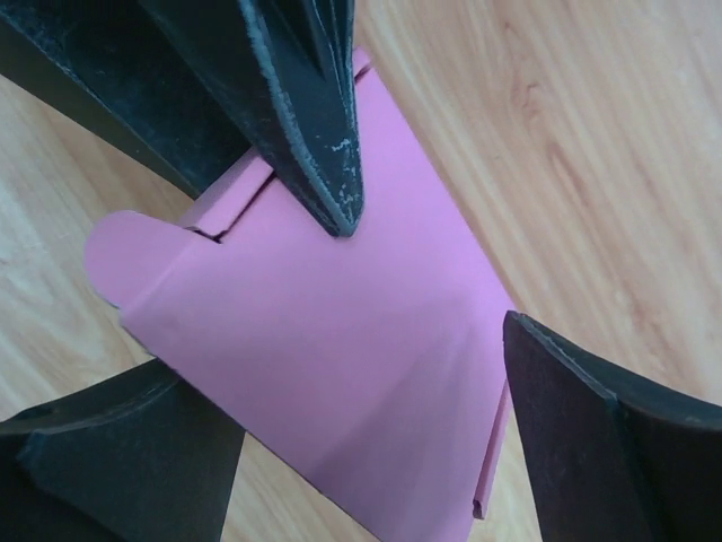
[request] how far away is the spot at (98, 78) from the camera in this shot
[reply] Roughly 0.101 meters.
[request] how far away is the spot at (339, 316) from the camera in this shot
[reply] Roughly 0.117 meters.
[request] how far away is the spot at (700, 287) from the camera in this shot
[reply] Roughly 0.380 meters.
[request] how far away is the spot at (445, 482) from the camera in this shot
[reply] Roughly 0.145 meters.
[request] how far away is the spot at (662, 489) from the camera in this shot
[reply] Roughly 0.062 meters.
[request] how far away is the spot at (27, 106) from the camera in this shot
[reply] Roughly 0.179 meters.
